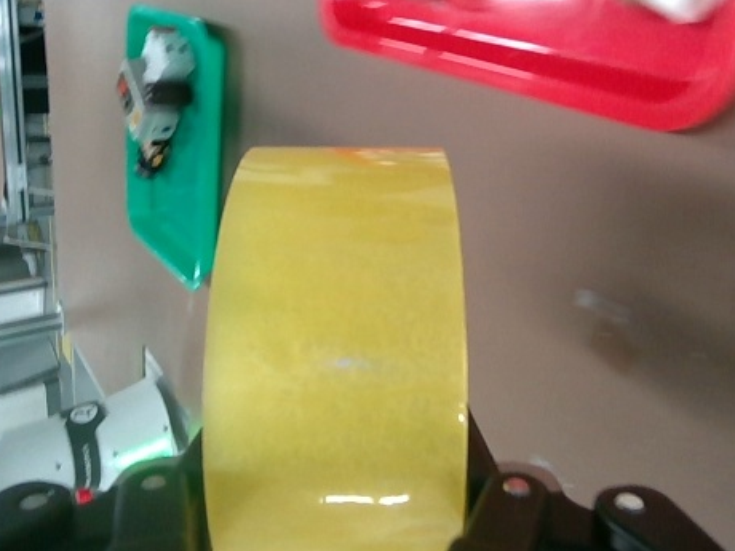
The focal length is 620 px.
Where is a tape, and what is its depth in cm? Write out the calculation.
Position in the image: (334, 390)
Edges: (205, 367), (465, 367)
Apparent size = 465 - 205 = 260 px
Real size ≈ 4.6 cm
Depth = focal length · real size / apparent size = 620 · 4.6 / 260 = 11.0 cm
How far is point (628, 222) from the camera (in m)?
0.35
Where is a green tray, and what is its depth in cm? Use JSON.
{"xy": [174, 203], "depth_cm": 85.2}
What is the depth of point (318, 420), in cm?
10.7
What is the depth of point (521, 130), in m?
0.40
